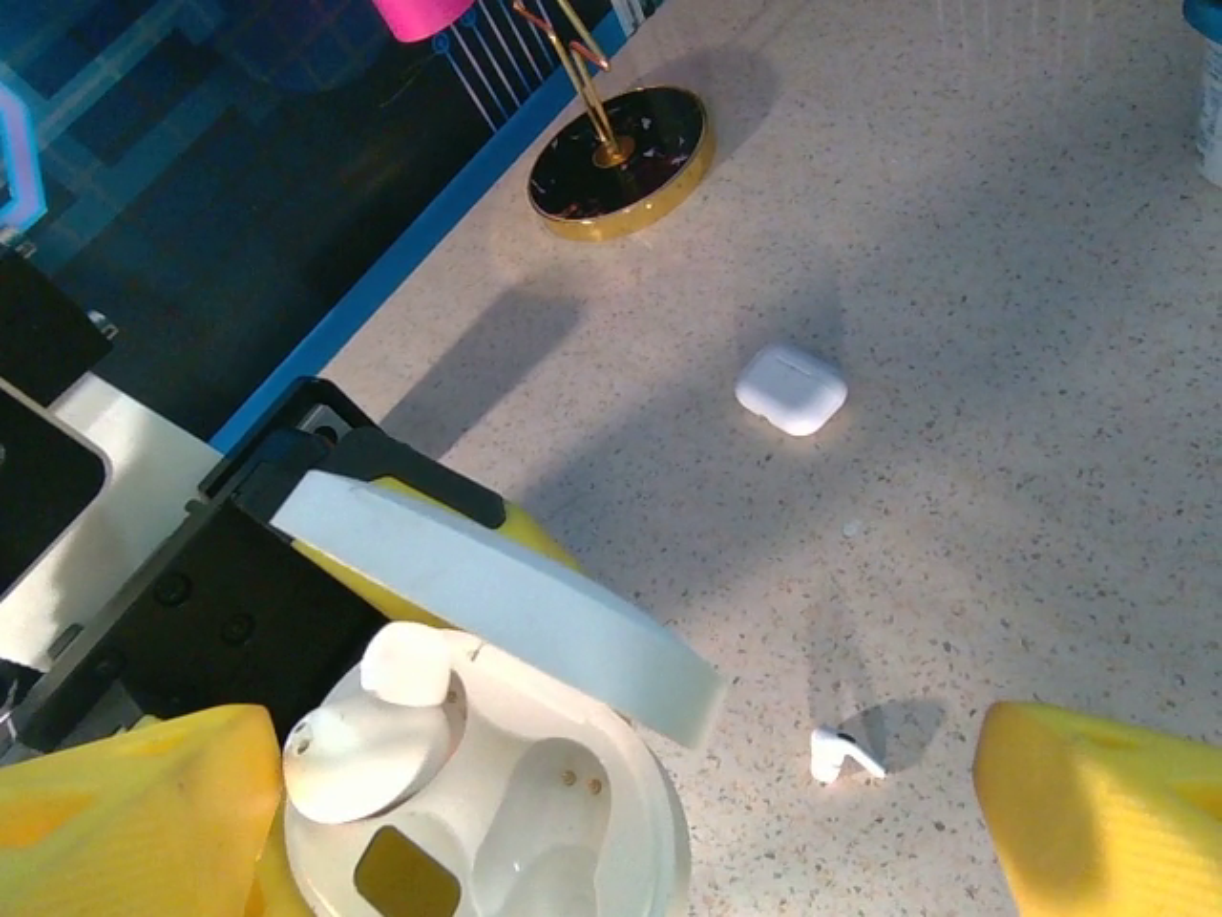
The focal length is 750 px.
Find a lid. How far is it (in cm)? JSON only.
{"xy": [485, 583], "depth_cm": 8.4}
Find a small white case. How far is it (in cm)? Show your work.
Position in the image: (787, 386)
Edge pixels: (749, 364), (833, 414)
Size in the image = √((833 - 749)² + (414 - 364)²) = 98 px
Real size ≈ 5.6 cm
Distance from the camera = focal length · real size / size in the image = 750 · 5.6 / 98 = 42.9 cm
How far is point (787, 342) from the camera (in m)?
0.453
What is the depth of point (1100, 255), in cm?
39.8
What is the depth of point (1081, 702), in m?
0.301
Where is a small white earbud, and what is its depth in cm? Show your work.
Position in the image: (829, 746)
Edge pixels: (812, 756), (871, 756)
Size in the image = 871 - 812 = 59 px
Real size ≈ 2.4 cm
Distance from the camera = focal length · real size / size in the image = 750 · 2.4 / 59 = 30.5 cm
